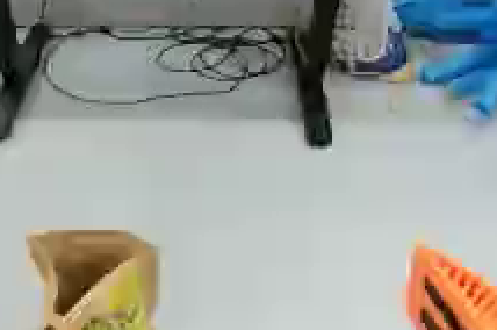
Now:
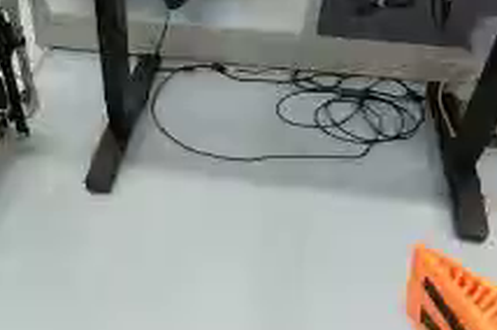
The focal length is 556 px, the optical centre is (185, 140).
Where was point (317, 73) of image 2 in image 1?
[192, 27]
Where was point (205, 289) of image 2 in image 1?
[94, 208]
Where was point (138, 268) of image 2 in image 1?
[34, 198]
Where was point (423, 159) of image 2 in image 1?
[283, 87]
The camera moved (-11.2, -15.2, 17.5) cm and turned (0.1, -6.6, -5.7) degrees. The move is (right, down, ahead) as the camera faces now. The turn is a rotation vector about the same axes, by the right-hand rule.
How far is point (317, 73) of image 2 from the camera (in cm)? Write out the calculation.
Match in image 1: (192, 27)
Lens distortion: small
Corrected for the turn = (192, 27) rotated by (-0.1, 6.6, 5.7) degrees = (268, 31)
Parallax in x = 268 − 317 = -49 px
Pixels from centre = 268 − 185 = 83 px
Depth = (focal length × move right − pixels from centre × move ahead) ÷ parallax = (556 × (-11.2) − 83 × 17.5) ÷ (-49) = (-6227.2 − 1452.5) ÷ (-49) = -7679.7 ÷ (-49) = 156.7 cm
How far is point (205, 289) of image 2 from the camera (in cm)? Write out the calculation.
Match in image 1: (94, 208)
Lens distortion: small
Corrected for the turn = (94, 208) rotated by (-0.1, 6.6, 5.7) degrees = (152, 202)
Parallax in y = 202 − 289 = -87 px
Pixels from centre = 202 − 140 = 62 px
Depth = (focal length × move down − pixels from centre × move ahead) ÷ parallax = (556 × (-15.2) − 62 × 17.5) ÷ (-87) = (-8451.2 − 1085) ÷ (-87) = -9536.2 ÷ (-87) = 109.6 cm
